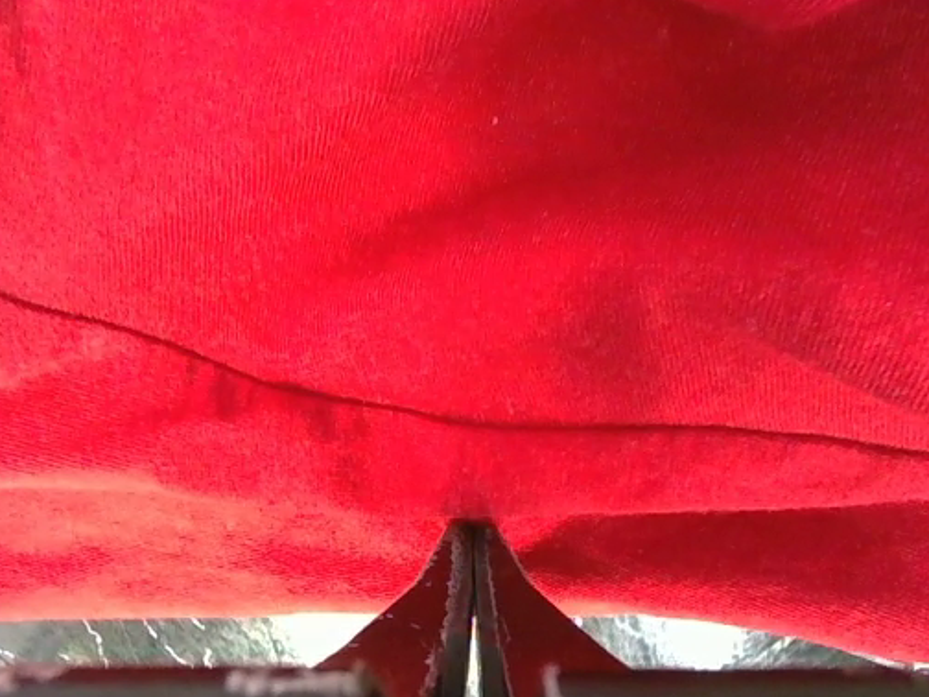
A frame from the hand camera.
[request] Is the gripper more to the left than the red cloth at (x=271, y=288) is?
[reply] no
